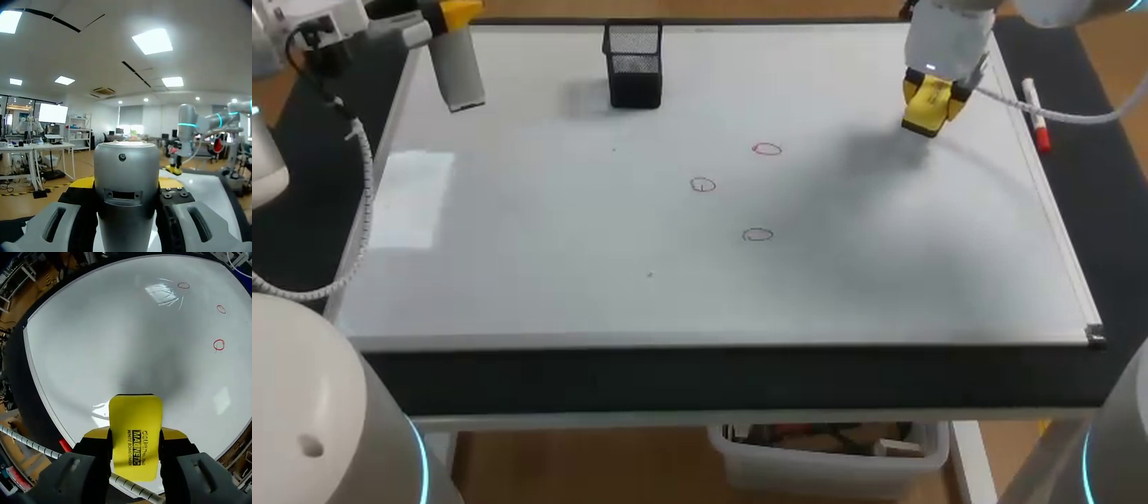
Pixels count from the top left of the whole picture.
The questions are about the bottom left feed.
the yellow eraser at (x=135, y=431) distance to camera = 0.086 metres.
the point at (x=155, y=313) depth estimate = 0.162 metres.
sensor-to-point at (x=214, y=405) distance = 0.157 metres.
